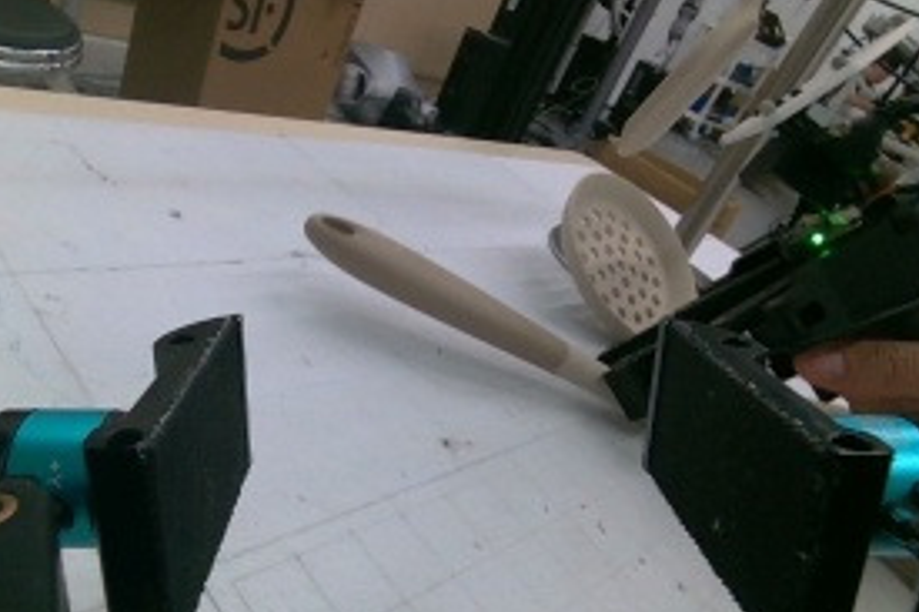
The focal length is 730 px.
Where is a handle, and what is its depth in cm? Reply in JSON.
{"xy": [362, 252], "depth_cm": 28.4}
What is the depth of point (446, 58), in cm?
333.5
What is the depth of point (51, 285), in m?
0.242
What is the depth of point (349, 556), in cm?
19.5
